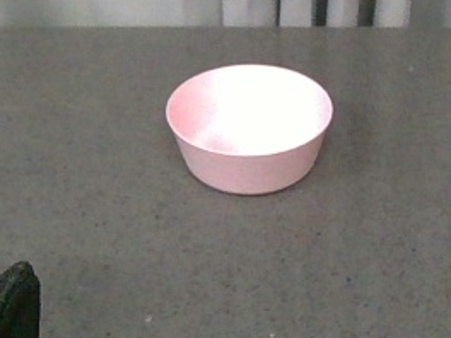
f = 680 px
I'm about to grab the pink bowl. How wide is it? 0.11 meters
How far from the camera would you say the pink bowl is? 0.55 meters
